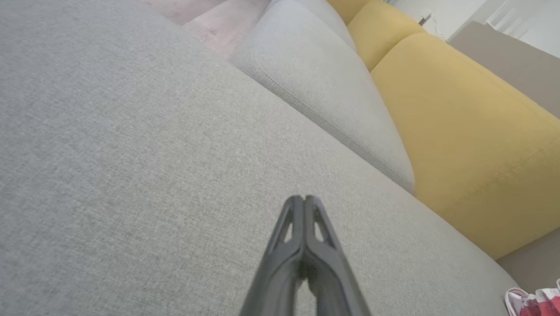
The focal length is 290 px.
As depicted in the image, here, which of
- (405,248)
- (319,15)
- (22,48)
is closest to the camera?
(22,48)

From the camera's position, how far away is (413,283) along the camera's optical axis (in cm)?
30.4

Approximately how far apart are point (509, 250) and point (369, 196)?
0.681m

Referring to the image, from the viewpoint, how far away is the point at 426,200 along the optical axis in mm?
764

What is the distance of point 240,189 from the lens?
249mm

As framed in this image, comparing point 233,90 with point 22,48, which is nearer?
point 22,48

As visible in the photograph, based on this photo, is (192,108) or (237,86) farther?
(237,86)

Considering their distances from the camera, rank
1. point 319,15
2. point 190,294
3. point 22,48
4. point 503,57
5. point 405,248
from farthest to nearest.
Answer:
point 319,15, point 503,57, point 405,248, point 22,48, point 190,294

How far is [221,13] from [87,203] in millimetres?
1873

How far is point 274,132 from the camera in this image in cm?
35.1

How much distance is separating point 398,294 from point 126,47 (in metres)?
0.367

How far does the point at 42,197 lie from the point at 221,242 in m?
0.105

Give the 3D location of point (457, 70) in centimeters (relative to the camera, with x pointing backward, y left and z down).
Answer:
(-98.8, -62.0, -30.7)

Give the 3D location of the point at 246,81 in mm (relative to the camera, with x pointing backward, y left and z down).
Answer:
(-433, 47, -110)

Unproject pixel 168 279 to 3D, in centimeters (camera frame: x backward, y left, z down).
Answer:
(-17.0, 6.5, 7.1)

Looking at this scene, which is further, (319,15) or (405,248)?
(319,15)

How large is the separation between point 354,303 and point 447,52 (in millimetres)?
1354

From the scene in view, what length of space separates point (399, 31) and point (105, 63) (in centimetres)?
170.8

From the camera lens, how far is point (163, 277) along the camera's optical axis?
17.0cm

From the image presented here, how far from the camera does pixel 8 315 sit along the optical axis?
0.410ft

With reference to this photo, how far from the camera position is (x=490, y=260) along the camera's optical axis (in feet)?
1.965

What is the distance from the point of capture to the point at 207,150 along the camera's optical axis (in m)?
0.260

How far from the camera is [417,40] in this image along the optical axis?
1372 millimetres
